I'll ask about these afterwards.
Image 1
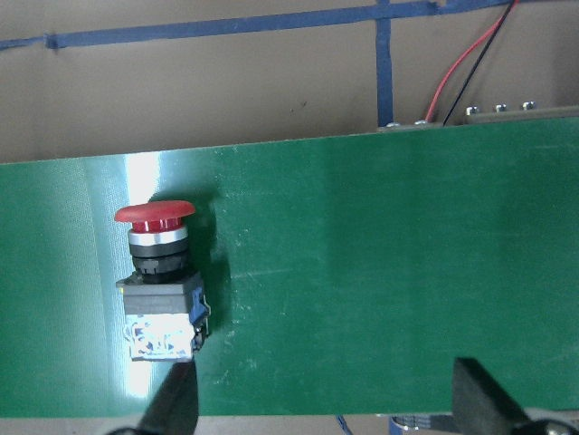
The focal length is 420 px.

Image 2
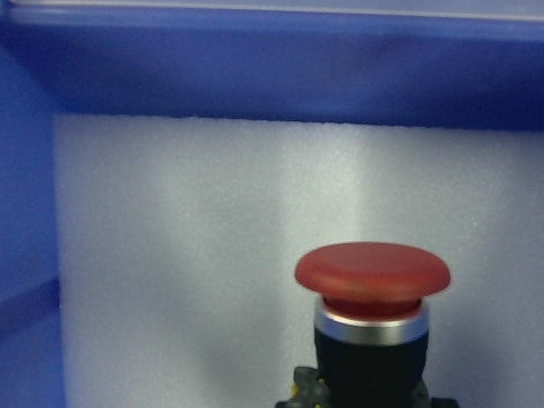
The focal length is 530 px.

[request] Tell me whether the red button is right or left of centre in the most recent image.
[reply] right
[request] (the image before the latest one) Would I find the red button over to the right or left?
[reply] left
